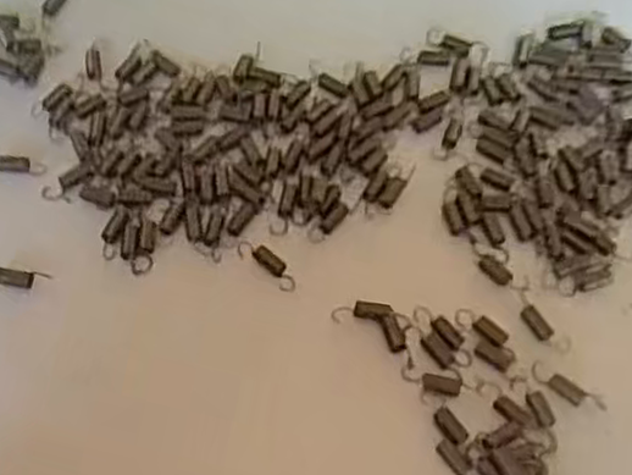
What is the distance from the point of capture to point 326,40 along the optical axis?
500mm

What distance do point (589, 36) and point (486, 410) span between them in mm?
241

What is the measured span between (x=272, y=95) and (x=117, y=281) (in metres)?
0.134

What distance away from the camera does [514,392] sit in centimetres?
39.8

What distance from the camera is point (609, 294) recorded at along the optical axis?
1.416ft

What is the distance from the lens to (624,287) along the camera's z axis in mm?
434

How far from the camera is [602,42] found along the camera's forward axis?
52.1 centimetres

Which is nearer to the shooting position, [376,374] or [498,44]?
[376,374]

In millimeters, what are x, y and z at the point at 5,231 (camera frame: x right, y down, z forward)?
(-150, -3, 422)

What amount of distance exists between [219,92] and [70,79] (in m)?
0.079

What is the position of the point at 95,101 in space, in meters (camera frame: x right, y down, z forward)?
(-0.115, -0.070, 0.465)

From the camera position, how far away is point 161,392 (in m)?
0.403

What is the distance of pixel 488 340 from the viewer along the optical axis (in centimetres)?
41.3

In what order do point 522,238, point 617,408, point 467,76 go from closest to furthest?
point 617,408 → point 522,238 → point 467,76

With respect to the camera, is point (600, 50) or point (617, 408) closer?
point (617, 408)

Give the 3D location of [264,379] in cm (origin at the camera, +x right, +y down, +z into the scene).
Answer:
(-2.4, 6.7, 40.9)

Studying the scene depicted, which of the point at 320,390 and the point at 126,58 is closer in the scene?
the point at 320,390

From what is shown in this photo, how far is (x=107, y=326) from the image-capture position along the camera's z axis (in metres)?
0.407

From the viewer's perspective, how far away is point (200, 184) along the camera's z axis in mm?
444

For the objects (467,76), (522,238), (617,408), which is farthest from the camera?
(467,76)

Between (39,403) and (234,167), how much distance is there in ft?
0.499

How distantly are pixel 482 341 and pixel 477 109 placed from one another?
0.136m

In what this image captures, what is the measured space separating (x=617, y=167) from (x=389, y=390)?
0.173 m
